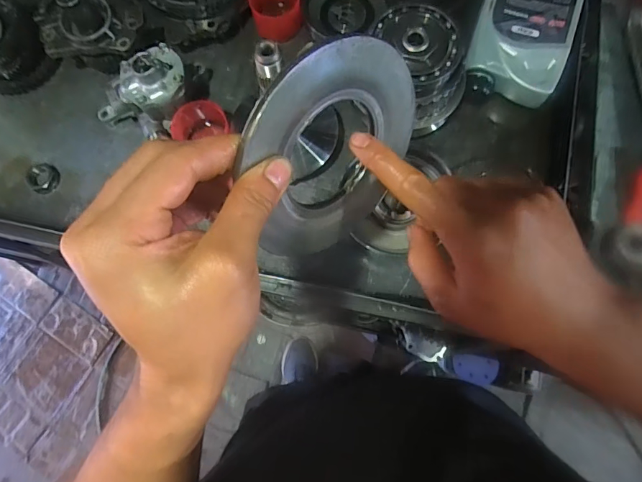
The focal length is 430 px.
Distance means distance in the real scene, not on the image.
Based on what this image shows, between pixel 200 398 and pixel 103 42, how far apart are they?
1.672 feet

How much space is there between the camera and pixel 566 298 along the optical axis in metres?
0.238

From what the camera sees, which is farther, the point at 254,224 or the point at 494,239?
the point at 494,239

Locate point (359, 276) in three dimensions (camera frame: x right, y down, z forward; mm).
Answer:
(46, 42, 513)

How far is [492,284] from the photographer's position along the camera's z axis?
23.8 centimetres

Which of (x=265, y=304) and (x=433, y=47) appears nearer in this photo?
(x=433, y=47)

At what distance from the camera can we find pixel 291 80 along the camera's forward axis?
0.644 ft

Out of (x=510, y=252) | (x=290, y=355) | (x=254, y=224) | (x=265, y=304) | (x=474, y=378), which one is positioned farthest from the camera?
(x=290, y=355)

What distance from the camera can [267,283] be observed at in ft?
1.666

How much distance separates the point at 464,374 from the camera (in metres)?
1.148

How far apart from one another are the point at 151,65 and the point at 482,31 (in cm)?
40.3

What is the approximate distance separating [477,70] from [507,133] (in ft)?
0.286

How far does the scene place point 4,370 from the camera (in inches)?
52.50

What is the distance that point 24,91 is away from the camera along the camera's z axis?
585 millimetres

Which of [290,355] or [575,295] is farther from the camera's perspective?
[290,355]

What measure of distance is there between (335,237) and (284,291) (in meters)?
0.244

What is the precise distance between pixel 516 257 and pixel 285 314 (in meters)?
0.674

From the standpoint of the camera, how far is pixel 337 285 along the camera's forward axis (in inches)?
20.32

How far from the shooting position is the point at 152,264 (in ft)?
0.559

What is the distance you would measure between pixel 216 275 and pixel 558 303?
0.184m

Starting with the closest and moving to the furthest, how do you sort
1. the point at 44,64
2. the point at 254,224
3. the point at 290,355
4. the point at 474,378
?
the point at 254,224, the point at 44,64, the point at 474,378, the point at 290,355

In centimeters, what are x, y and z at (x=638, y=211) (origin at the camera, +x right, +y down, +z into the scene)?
(40.4, -3.7, 55.4)

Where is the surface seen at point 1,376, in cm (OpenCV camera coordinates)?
(-97.5, 41.4, 132.5)
